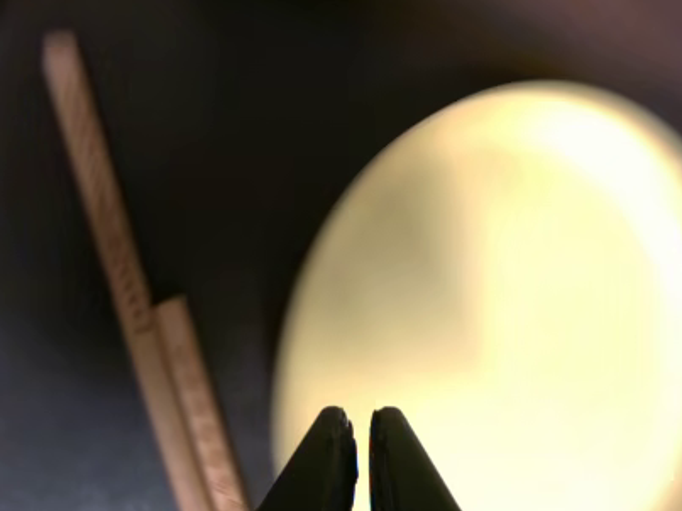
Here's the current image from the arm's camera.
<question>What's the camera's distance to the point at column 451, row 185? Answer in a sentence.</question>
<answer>Relative to the camera, the point at column 451, row 185 sits at a depth of 0.180 m.</answer>
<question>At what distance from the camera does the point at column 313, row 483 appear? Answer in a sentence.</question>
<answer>From where the picture was taken, the point at column 313, row 483 is about 0.068 m away.</answer>
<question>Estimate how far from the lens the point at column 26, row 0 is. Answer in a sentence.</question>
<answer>From the viewpoint of this photo, the point at column 26, row 0 is 0.136 m away.</answer>
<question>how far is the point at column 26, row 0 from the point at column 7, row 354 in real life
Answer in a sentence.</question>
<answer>As the crow flies, the point at column 7, row 354 to the point at column 26, row 0 is 0.087 m.</answer>
